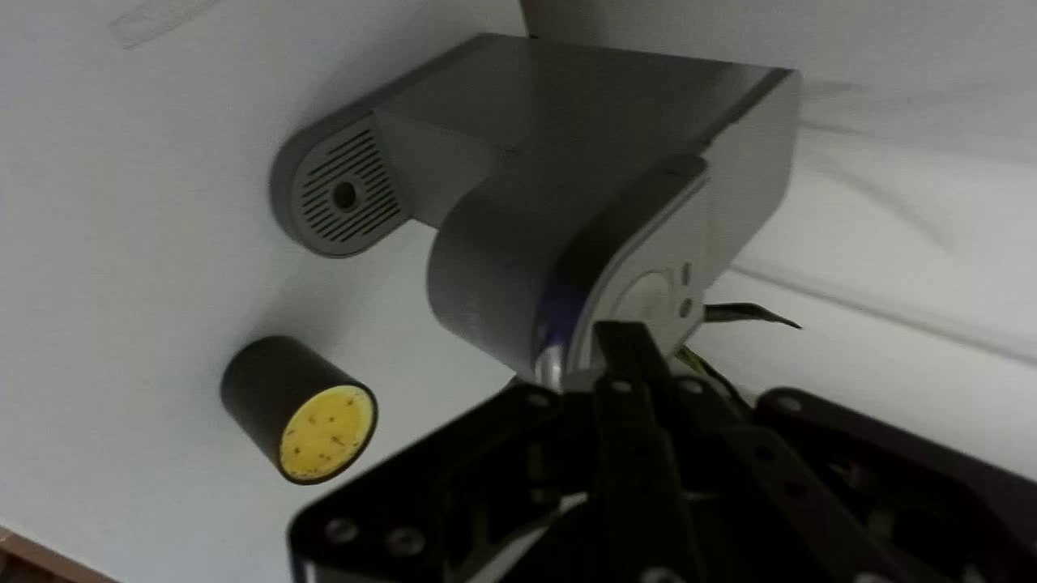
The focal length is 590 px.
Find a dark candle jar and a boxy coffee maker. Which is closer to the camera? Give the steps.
Dark candle jar: at (283, 392), depth ≈ 43.5 cm
Boxy coffee maker: at (560, 162), depth ≈ 36.6 cm
Compare the depths: 36.6 < 43.5
Answer: boxy coffee maker
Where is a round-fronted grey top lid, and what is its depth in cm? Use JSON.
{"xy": [647, 292], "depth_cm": 33.4}
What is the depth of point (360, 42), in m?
0.449
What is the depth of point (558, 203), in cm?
34.0
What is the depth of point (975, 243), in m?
0.633
